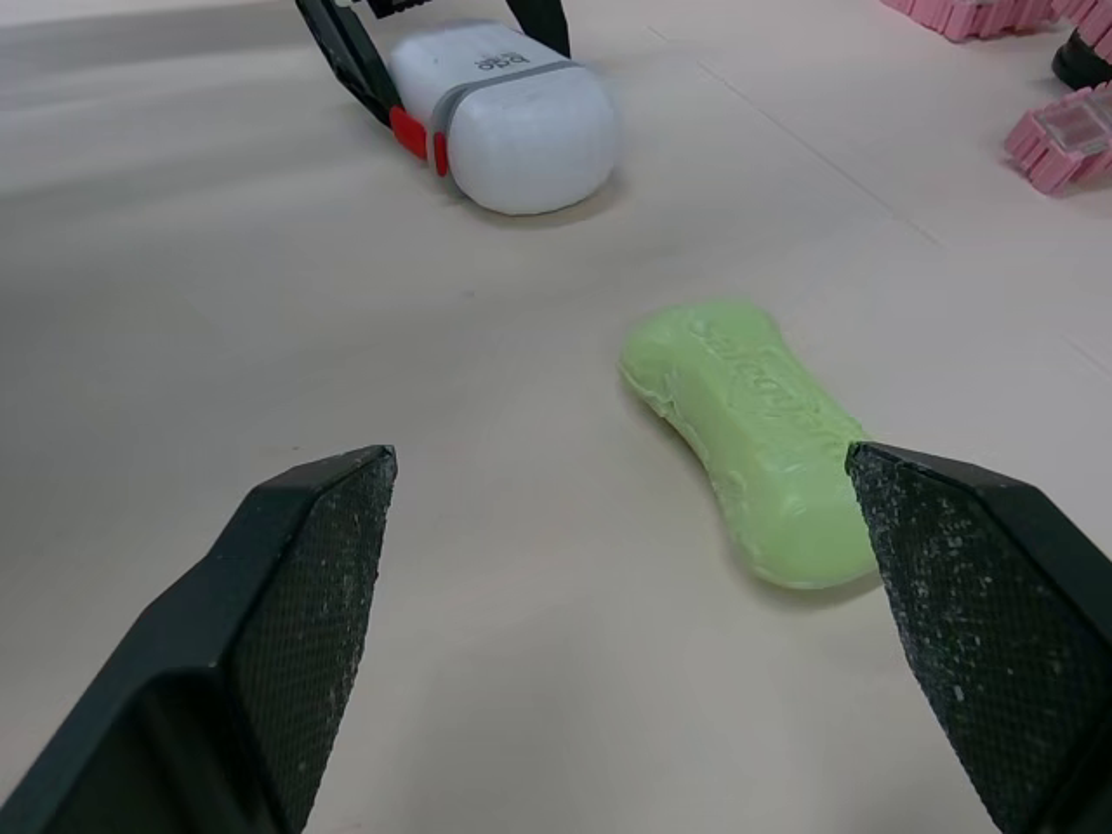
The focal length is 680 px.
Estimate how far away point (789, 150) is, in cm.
29.7
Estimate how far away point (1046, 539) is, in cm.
6.6
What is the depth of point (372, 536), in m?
0.094
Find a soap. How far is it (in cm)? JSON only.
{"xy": [751, 436], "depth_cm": 15.6}
